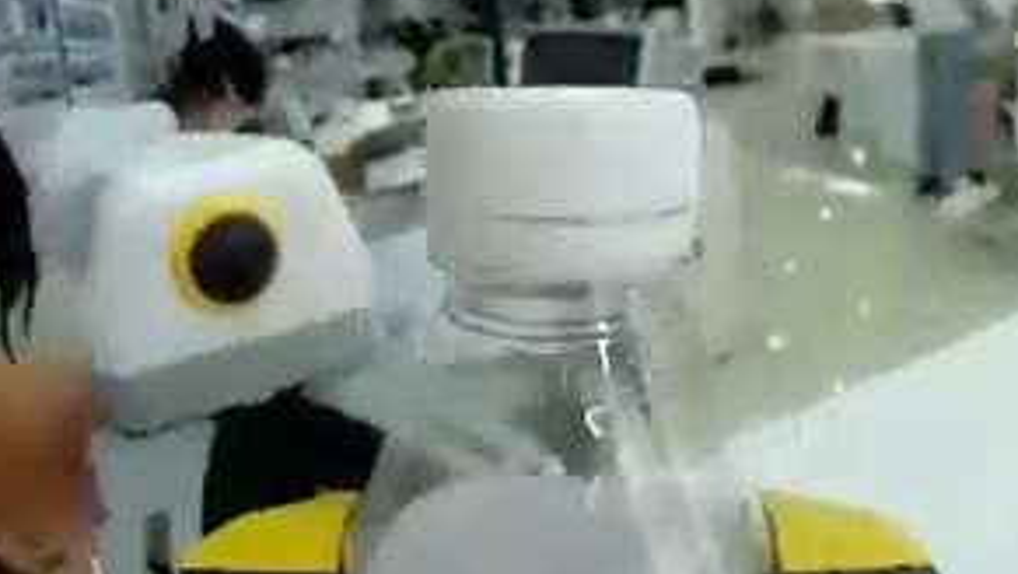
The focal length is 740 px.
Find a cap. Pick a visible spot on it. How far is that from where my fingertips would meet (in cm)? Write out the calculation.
Where the fingertips would meet: pixel (614, 486), depth ≈ 12.8 cm
Cap: pixel (557, 180), depth ≈ 7.5 cm
Ahead = object depth - fingertip depth = 7.5 - 12.8 = -5.3 cm
Right of the fingertips ≈ -1.1 cm
Down from the fingertips ≈ -5.6 cm
Total distance = √(ahead² + right² + down²) = √((-5.3)² + (-1.1)² + (-5.6)²) = 7.8 cm
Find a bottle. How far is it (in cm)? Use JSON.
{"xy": [557, 554], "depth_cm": 7.5}
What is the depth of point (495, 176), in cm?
7.6
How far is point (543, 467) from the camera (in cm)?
7.8
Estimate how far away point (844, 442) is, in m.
0.629
